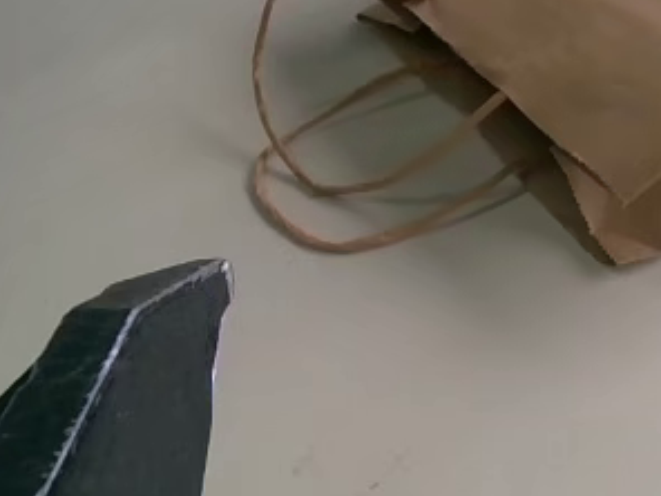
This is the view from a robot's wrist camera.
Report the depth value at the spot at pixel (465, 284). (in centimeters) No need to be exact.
Around 31 cm.
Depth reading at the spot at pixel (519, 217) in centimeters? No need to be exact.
33 cm.
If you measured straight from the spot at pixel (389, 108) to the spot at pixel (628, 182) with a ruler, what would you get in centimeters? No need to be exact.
Roughly 12 cm.
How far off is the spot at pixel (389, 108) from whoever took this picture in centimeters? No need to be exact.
38 cm.
